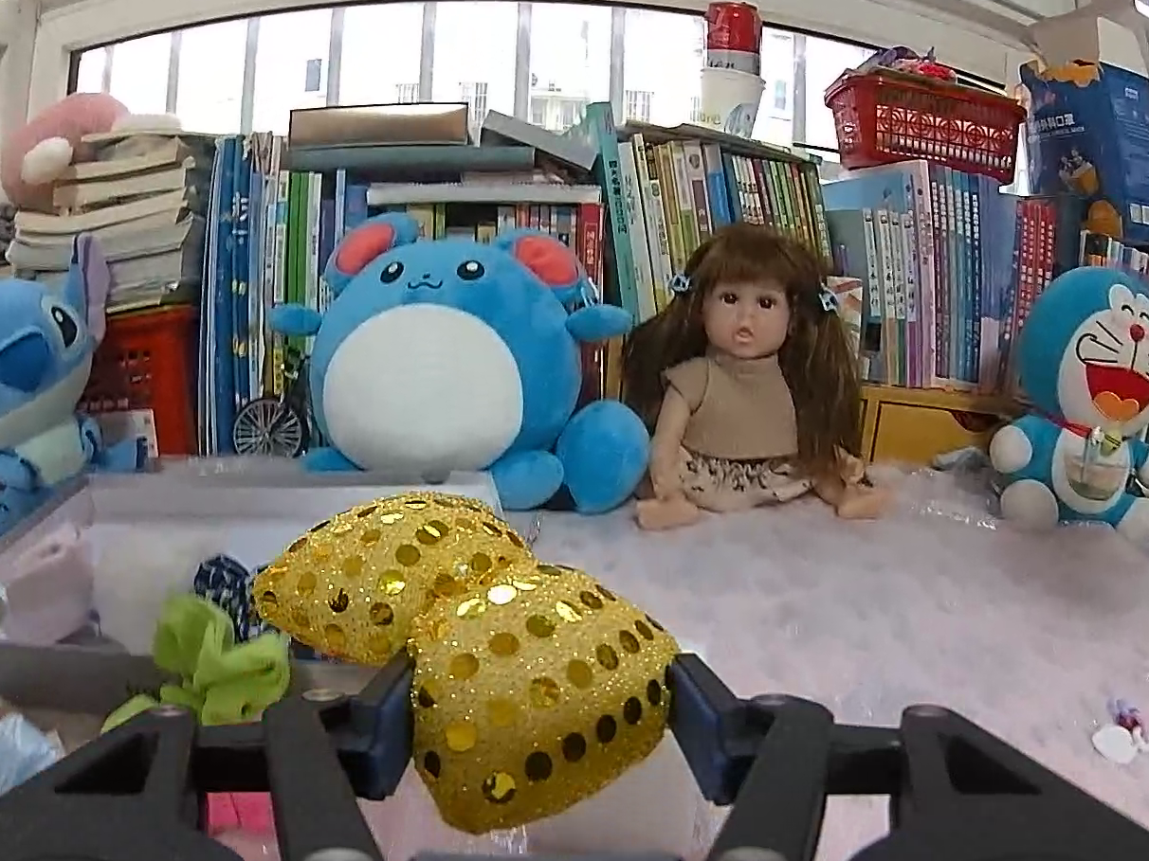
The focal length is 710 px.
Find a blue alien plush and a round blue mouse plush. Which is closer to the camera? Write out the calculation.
Blue alien plush: pixel (11, 375), depth ~ 38.3 cm
Round blue mouse plush: pixel (443, 366), depth ~ 45.9 cm
Comparison: 38.3 < 45.9
Closer to the camera: blue alien plush
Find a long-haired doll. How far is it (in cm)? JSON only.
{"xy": [751, 385], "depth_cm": 52.3}
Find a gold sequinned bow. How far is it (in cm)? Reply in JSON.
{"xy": [481, 621], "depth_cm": 12.9}
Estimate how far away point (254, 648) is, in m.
0.21
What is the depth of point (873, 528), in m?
0.50
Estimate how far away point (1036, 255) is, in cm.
58.9
